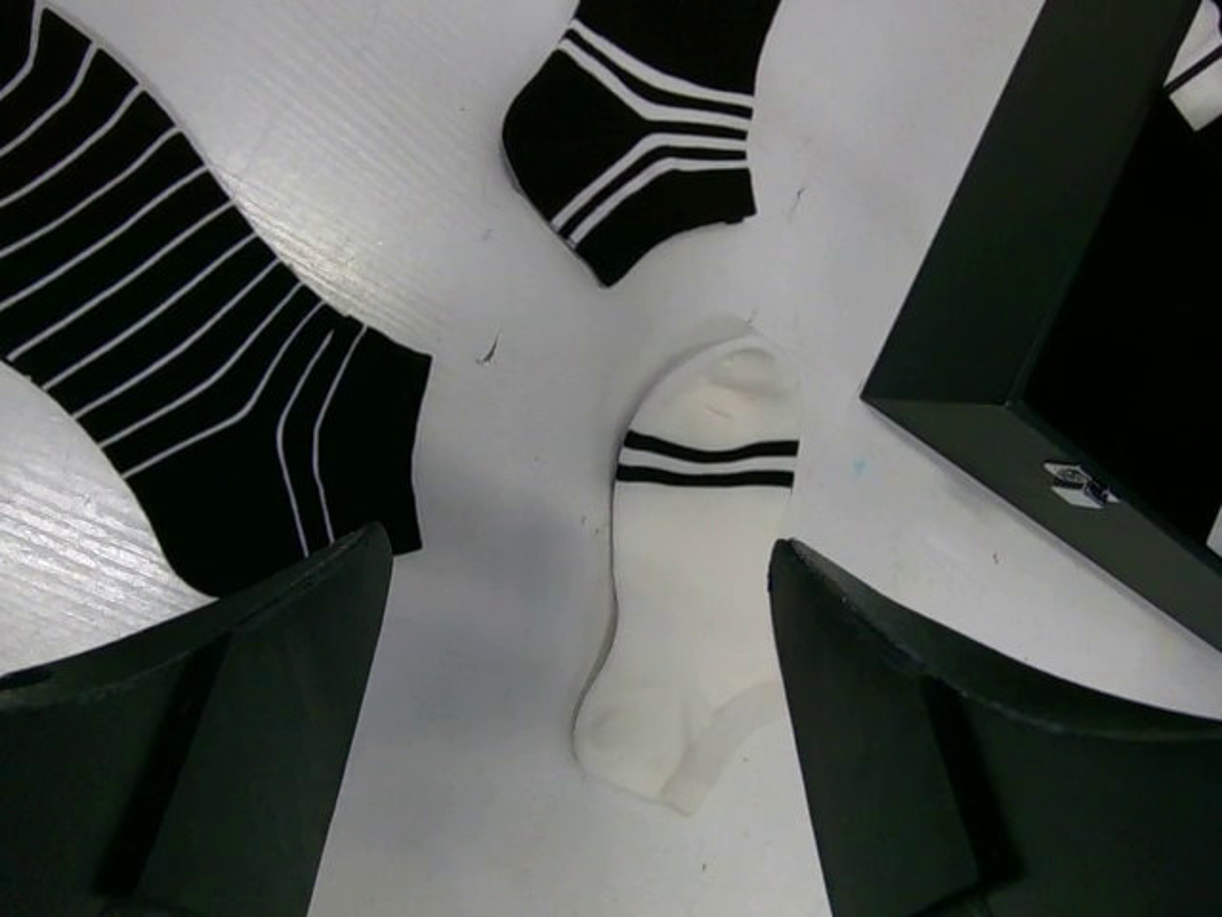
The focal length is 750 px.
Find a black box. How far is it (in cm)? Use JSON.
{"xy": [1062, 367], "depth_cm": 32.8}
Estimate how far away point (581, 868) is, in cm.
30.4
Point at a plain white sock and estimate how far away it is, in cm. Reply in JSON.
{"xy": [684, 686], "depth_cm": 30.8}
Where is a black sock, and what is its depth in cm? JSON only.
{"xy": [625, 134], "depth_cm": 26.9}
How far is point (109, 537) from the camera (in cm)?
22.6
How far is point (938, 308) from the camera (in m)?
0.31
